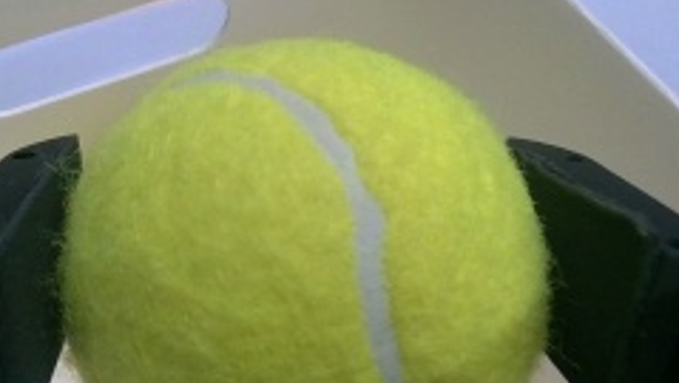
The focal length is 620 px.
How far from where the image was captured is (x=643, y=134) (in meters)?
0.137

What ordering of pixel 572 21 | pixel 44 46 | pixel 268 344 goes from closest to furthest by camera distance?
pixel 268 344 → pixel 572 21 → pixel 44 46

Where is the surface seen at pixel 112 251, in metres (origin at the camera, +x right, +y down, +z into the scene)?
(-0.030, 0.008, 0.078)

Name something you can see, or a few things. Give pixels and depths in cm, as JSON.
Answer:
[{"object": "tennis ball", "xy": [302, 276], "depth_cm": 7.3}]

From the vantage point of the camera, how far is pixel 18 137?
179 mm

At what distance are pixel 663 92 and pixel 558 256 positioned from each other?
0.052 m

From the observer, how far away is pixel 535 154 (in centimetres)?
10.7

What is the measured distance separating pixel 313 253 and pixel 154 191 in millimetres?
23

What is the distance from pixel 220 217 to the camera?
75mm

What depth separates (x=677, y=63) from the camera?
355 mm

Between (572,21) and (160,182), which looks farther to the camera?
(572,21)

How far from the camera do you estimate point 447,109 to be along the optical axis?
0.291 feet

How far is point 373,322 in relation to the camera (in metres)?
0.074

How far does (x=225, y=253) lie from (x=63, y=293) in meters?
0.031

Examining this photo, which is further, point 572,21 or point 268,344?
point 572,21

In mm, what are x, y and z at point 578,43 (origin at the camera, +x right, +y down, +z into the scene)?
(50, -31, 143)

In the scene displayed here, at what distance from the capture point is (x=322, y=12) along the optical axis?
19.5 cm
